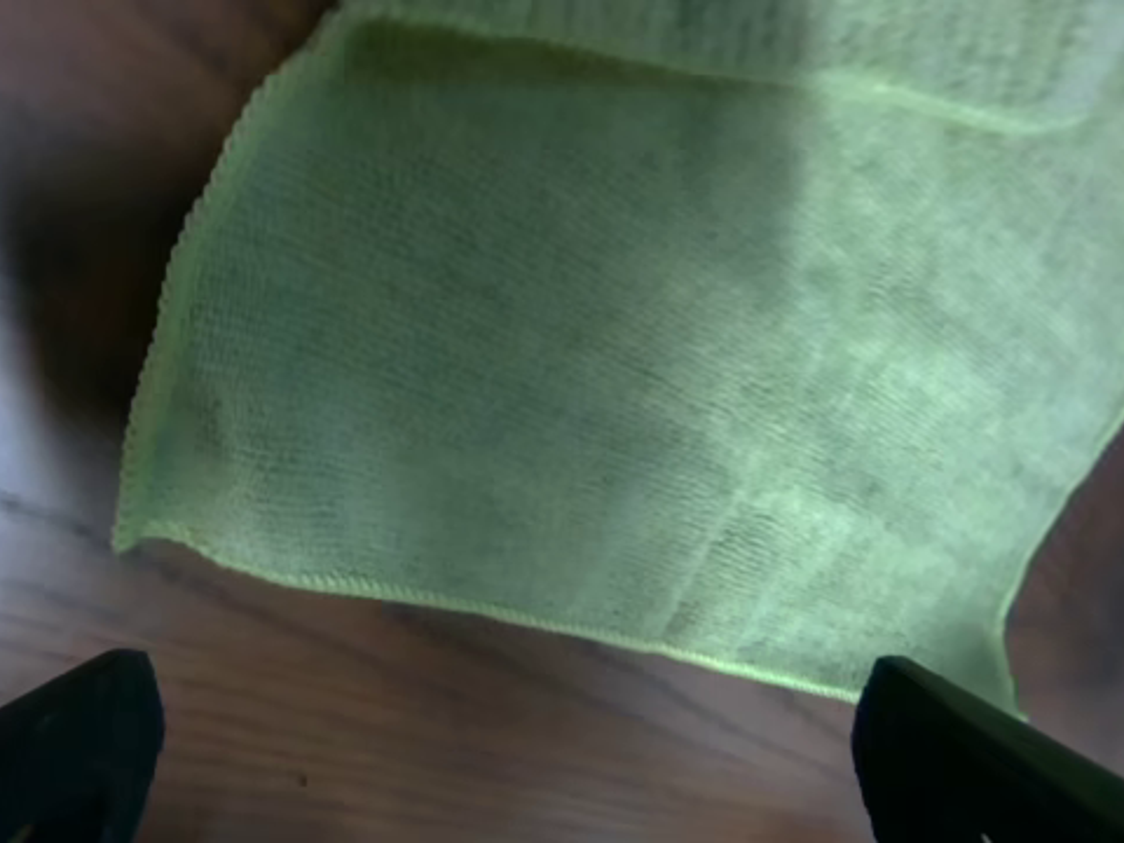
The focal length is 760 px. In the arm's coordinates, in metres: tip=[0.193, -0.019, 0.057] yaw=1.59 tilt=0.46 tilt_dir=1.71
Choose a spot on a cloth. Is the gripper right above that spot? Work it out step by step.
Cloth: pixel (689, 300)
Spot straight below the gripper: (342, 468)
Gap right in the image ≈ 0.083 m
Gap up in the image ≈ 0.025 m
Image right, in the arm's axes = (cos(yaw), sin(yaw)) = (cos(1.59), sin(1.59)) = (-0.019, 1.000)
Image up, in the arm's axes = (-sin(yaw), cos(yaw)) = (-1.000, -0.019)
Move = gap right * image right + gap up * image up = 0.083 * (-0.019, 1.000) + 0.025 * (-1.000, -0.019) = (-0.027, 0.083) m
New position = tip + move = (0.193, -0.019) + (-0.027, 0.083) = (0.166, 0.064) m
Length of the move = sqrt((-0.027)^2 + 0.083^2) = 0.087 m
Lined up (within 0.02 m)? 0.087 >= 0.02, so no
